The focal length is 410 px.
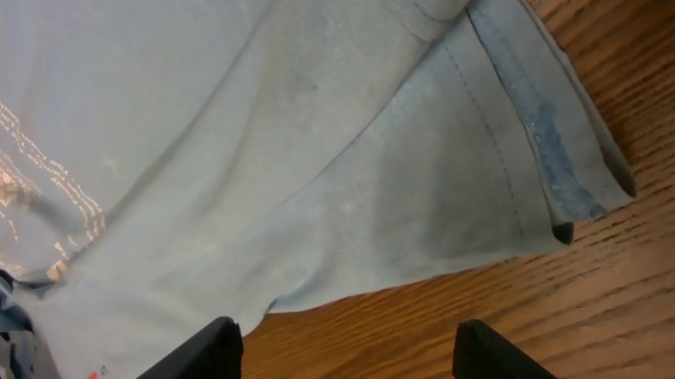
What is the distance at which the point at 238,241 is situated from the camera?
0.667 ft

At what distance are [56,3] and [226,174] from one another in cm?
10.7

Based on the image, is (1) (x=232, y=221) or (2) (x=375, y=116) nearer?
(2) (x=375, y=116)

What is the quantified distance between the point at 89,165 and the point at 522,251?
22.7cm

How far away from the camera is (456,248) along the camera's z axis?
0.482ft

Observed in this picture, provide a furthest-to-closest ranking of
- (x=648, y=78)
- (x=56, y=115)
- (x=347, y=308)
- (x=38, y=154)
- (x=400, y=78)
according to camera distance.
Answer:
(x=38, y=154) → (x=56, y=115) → (x=347, y=308) → (x=400, y=78) → (x=648, y=78)

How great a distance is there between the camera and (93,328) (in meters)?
0.34

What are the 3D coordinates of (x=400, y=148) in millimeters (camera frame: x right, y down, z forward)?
(21, -14, 139)

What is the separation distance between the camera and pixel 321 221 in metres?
0.17

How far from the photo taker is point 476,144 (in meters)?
0.13

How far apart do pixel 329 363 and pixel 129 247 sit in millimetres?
141

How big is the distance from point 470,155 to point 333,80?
5.1 centimetres

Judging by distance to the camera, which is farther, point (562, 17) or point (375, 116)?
point (375, 116)

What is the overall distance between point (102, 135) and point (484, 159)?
7.50 inches

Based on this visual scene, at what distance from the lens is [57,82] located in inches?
8.31

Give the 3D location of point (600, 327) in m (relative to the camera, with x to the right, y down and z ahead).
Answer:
(0.091, 0.048, 0.140)

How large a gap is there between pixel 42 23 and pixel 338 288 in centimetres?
18.5

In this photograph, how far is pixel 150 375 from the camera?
66 millimetres

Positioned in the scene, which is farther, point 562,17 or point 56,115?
point 56,115

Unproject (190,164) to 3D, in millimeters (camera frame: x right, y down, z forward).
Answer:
(-68, -12, 194)

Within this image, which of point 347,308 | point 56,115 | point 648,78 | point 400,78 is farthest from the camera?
point 56,115

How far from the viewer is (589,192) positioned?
0.388 ft

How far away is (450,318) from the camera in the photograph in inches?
6.67
